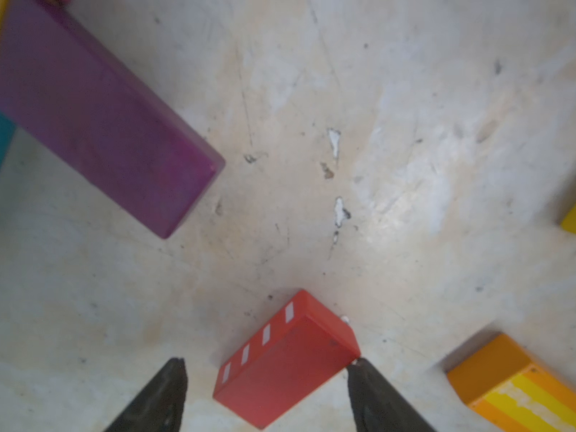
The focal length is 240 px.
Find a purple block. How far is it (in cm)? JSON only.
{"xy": [66, 90], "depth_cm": 6.1}
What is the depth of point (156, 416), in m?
0.07
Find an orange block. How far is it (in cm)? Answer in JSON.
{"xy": [502, 383], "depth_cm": 8.7}
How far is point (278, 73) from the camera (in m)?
0.07
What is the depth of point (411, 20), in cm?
6.2
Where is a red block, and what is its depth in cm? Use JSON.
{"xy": [303, 345], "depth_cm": 8.5}
